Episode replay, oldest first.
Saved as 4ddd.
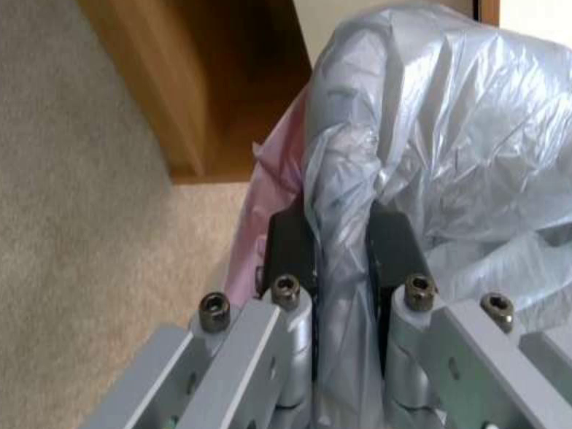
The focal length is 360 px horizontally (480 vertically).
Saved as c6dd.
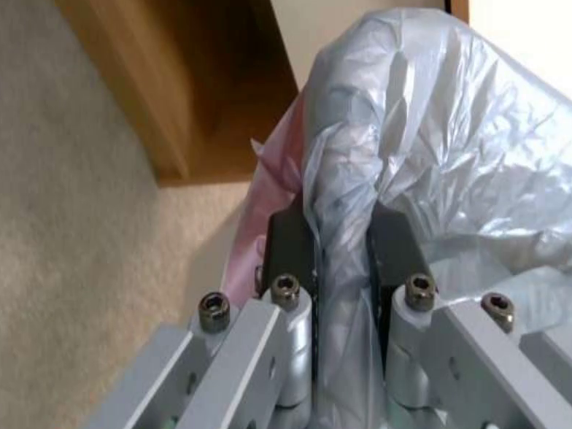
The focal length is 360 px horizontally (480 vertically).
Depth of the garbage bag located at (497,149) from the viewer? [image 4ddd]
Roughly 154mm
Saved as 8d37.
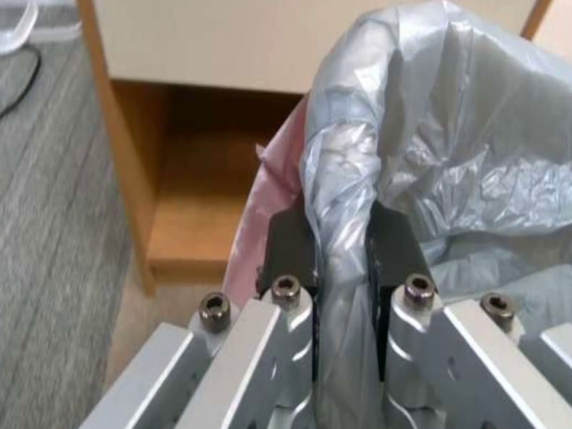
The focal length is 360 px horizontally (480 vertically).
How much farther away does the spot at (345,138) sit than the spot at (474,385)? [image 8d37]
Roughly 40mm
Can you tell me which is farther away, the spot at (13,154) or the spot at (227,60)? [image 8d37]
The spot at (13,154)
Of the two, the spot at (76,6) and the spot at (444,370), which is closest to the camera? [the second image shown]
The spot at (444,370)
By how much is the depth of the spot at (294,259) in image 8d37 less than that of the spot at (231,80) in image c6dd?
502mm
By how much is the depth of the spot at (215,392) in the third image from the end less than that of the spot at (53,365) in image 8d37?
385mm
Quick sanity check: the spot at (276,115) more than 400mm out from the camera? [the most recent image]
Yes
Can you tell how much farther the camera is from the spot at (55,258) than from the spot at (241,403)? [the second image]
Roughly 353mm
